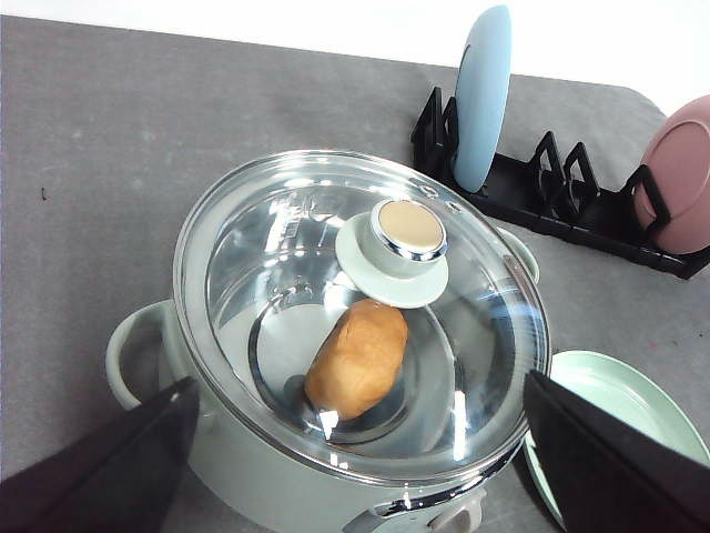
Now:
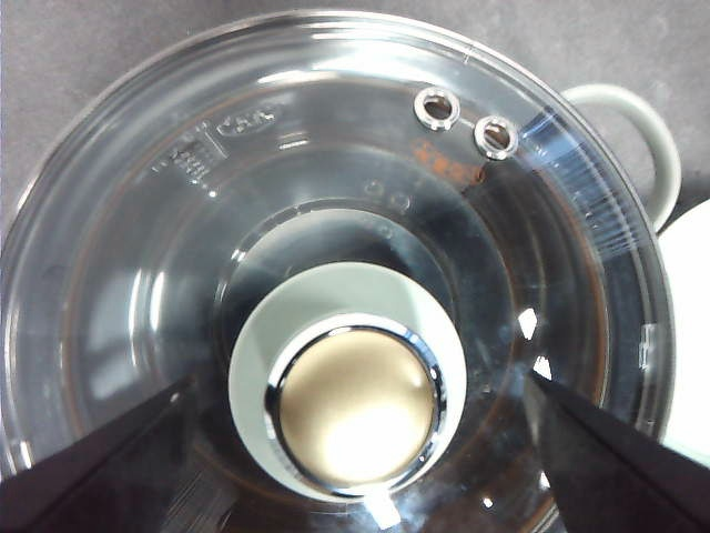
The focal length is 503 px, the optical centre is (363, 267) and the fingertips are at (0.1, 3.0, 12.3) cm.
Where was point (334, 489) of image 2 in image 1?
[408, 249]
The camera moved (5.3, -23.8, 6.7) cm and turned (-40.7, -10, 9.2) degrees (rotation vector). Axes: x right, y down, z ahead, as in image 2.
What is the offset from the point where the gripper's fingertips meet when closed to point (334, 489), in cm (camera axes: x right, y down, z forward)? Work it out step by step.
In image 1: (408, 249)
Lens distortion: small
Without the rotation = (408, 249) rotated by (40.7, 10, -9.2) degrees = (495, -229)
Shift in y = -229 - 489 = -718 px
Pixels from centre = -229 - 267 = -496 px
Depth = (focal length * move down - pixels from centre * move ahead) / shift = (503 * (-23.8) - (-496) * 6.7) / (-718) = (-11971.4 - (-3323.2)) / (-718) = -8648.2 / (-718) = 12.0 cm
Right of the camera = (x - centre x) * depth / focal length = (334 - 363) * 12.0 / 503 = -0.7 cm
Down from the camera = (y - centre y) * depth / focal length = (489 - 267) * 12.0 / 503 = 5.3 cm
From the fingertips = (right, down, depth) - fingertips = (-0.7, 5.3, 12.0) - (0.1, 3.0, 12.3) = (-0.8, 2.3, -0.3) cm
Is that point where the fingertips would close? no
